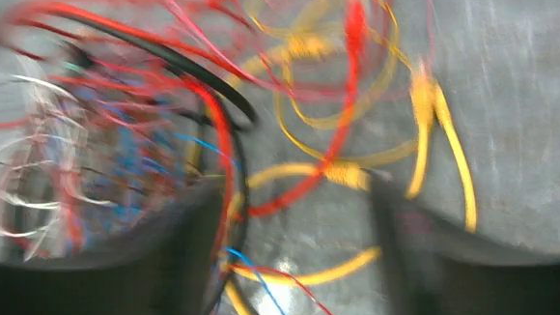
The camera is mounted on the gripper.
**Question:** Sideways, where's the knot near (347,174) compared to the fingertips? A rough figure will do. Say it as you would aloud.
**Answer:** Thirty-four millimetres to the right

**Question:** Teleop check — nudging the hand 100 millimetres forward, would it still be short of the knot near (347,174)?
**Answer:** No

